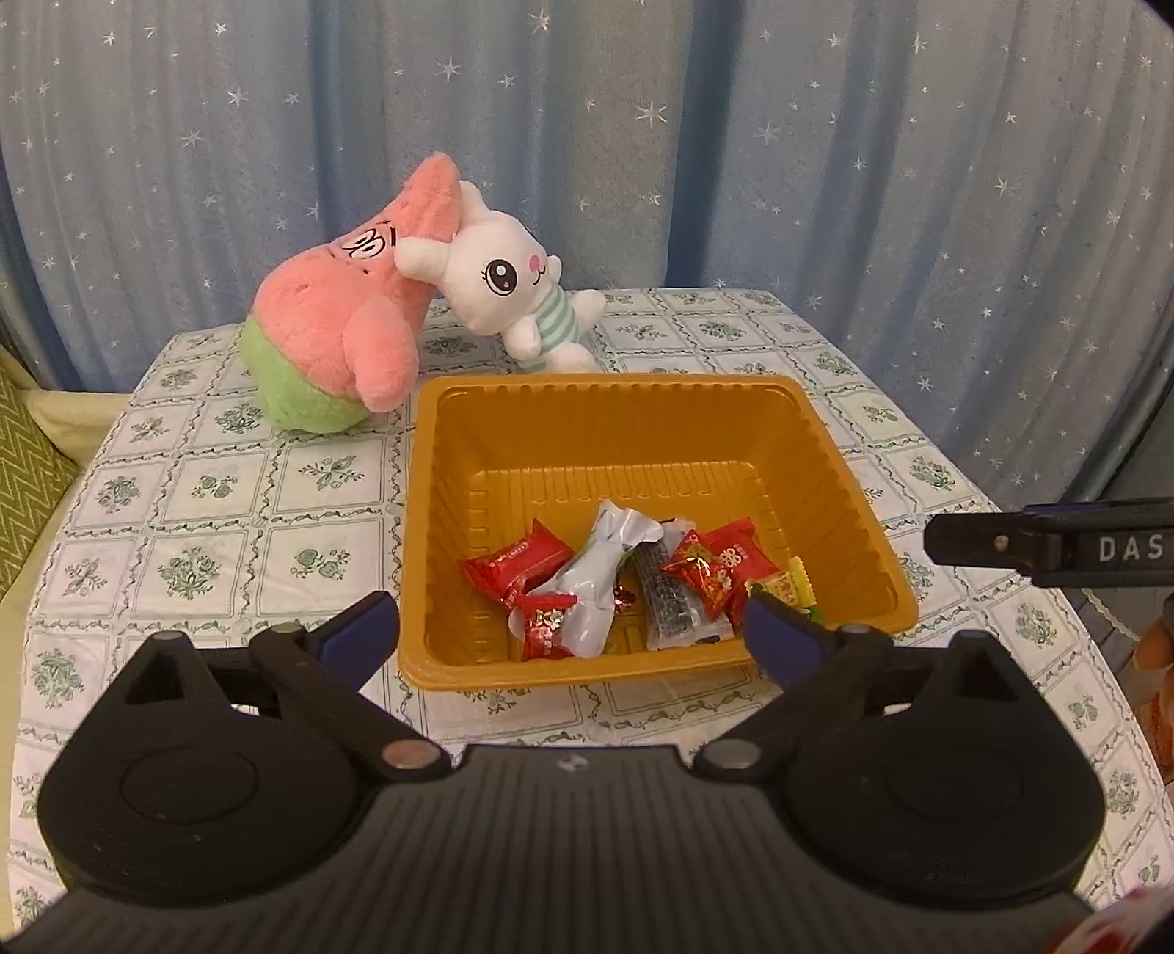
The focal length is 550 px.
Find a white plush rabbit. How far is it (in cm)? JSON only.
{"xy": [495, 276], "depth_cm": 39.2}
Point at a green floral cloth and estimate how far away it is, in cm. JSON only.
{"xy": [213, 525], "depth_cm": 32.8}
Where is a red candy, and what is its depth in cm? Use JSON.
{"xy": [519, 568], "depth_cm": 29.5}
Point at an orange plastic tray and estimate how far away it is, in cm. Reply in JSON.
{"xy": [507, 452], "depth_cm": 37.7}
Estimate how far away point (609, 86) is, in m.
0.49
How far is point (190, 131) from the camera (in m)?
0.51
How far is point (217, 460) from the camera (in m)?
0.38
